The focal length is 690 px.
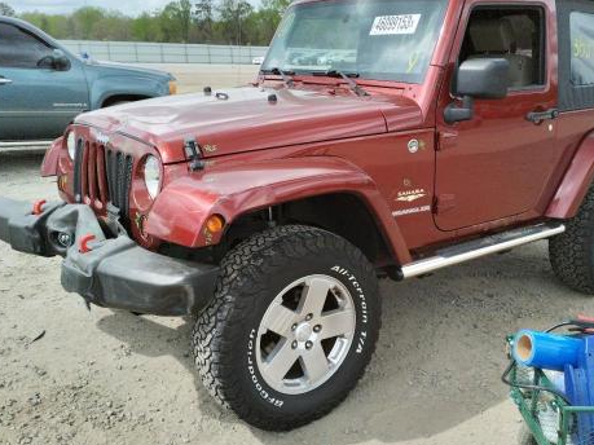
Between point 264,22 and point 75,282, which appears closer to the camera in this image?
point 75,282

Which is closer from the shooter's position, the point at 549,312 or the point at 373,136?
the point at 373,136

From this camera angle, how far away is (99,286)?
9.37 ft

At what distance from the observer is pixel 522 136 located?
12.8ft

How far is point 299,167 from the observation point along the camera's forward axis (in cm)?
304

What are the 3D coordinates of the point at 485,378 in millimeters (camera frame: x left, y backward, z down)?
(-986, -3527, 814)

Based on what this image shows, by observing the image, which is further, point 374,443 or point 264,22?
point 264,22

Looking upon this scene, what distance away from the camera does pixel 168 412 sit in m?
3.27

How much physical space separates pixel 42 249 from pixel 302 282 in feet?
4.57

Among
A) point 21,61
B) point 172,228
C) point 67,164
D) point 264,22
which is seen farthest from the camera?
point 264,22

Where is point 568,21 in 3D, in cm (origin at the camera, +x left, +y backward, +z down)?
(-168, -415, -124)

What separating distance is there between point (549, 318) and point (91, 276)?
111 inches

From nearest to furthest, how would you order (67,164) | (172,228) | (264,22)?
(172,228)
(67,164)
(264,22)

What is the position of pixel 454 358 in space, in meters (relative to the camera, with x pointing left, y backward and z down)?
(-0.87, -3.74, 0.75)

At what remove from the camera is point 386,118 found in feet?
11.0

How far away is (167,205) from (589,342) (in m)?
1.70

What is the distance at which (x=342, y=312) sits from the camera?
3.14 meters

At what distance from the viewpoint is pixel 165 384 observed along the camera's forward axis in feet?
11.5

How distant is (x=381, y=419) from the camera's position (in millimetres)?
3171

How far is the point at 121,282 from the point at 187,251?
0.44 metres

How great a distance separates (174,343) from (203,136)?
145cm

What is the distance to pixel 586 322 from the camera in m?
2.65

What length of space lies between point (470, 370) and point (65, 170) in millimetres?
2499
